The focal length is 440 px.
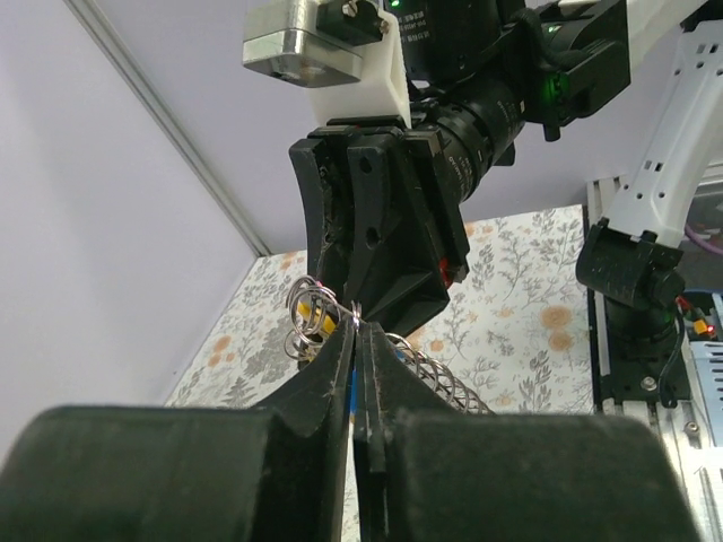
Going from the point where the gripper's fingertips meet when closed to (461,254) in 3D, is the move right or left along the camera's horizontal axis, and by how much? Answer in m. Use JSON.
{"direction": "right", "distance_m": 0.055}

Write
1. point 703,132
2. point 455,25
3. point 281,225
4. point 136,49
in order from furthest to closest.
point 281,225
point 136,49
point 703,132
point 455,25

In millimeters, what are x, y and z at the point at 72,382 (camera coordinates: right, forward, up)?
(-463, 690, -167)

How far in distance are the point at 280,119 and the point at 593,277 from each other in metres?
0.617

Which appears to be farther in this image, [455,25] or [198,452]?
[455,25]

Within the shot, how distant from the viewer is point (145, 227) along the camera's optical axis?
0.830 metres

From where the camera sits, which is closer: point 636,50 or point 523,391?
point 636,50

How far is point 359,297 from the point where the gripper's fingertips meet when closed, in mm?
58

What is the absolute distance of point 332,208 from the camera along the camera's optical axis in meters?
0.222

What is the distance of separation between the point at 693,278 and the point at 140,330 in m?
0.859

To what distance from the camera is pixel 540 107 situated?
27.1cm

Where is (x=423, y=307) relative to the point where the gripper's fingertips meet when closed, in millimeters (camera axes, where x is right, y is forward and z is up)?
(35, 85, 2)

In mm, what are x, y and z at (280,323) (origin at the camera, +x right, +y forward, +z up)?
(-158, 829, -87)

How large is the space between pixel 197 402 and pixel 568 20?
756mm

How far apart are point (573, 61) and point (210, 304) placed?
0.849 meters

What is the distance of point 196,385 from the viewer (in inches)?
31.51

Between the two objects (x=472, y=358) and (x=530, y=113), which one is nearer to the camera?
(x=530, y=113)

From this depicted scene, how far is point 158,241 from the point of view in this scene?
33.53 inches

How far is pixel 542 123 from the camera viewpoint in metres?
0.277

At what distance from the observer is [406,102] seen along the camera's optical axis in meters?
0.198

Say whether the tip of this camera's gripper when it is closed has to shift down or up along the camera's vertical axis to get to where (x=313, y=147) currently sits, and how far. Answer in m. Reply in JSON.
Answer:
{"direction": "up", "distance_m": 0.080}

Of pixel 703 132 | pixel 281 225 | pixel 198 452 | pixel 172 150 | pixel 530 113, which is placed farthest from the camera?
pixel 281 225

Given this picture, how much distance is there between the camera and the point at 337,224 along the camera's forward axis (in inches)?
8.86

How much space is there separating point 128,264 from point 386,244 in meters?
0.733

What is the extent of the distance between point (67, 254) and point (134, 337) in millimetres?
181

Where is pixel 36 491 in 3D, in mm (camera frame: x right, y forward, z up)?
(-22, 30, -15)

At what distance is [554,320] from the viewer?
57.5 cm
